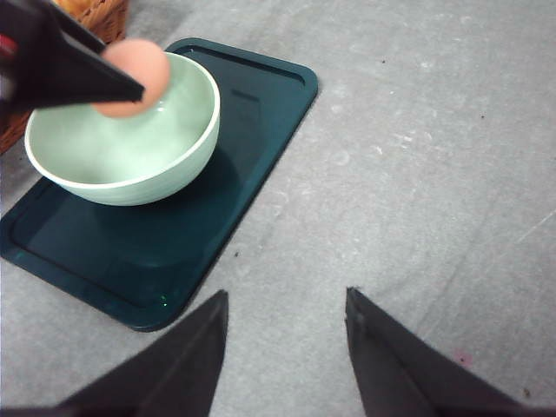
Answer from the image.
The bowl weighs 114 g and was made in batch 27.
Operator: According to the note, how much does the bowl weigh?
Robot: 114 g
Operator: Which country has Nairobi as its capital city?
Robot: Kenya
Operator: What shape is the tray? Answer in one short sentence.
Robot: The tray is a rectangle with rounded corners.
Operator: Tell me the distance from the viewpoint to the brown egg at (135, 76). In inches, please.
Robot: 9.4 inches
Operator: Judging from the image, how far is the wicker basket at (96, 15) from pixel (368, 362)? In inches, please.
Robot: 14.7 inches
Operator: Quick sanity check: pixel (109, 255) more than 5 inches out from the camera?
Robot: yes
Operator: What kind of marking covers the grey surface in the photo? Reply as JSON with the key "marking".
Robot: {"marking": "speckles"}
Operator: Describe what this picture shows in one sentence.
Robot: A dark gripper holds an egg-like object over a pale green bowl on a dark tray, with a woven basket at the corner and a speckled grey surface all around.
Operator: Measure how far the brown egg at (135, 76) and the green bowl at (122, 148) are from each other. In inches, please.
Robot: 3.9 inches
